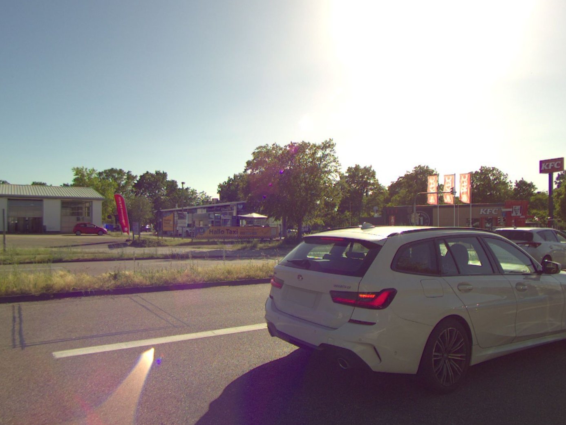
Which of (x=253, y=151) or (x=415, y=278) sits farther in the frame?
(x=253, y=151)

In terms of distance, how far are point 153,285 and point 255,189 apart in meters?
23.8

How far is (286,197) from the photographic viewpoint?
3341 centimetres

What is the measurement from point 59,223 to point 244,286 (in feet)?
164

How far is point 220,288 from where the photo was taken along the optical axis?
8.76m

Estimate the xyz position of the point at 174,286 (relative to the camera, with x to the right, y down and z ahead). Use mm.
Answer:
(-2403, 1576, 8687)

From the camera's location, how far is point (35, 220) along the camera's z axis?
49.1 m

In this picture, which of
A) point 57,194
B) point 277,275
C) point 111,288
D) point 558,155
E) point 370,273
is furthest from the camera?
point 558,155

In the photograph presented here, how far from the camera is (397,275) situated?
11.9 ft

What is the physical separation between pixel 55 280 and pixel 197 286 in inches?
113

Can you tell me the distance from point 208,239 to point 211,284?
2426 centimetres

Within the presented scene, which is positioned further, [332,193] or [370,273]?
[332,193]

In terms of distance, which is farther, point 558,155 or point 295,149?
point 558,155

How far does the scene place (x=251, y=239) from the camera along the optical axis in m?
31.1

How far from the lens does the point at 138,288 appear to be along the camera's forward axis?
27.3ft

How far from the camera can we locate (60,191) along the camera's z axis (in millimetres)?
51248

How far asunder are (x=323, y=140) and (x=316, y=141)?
634mm

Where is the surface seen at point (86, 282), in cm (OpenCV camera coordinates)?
(-404, 138, 788)

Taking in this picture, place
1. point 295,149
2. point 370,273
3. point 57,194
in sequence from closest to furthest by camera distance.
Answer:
point 370,273
point 295,149
point 57,194

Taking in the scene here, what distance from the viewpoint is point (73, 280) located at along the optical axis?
25.7ft

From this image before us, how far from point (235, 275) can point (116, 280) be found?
9.39 ft

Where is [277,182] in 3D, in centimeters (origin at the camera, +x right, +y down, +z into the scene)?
(-48, -217, 3057)

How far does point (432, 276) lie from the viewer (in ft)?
12.6
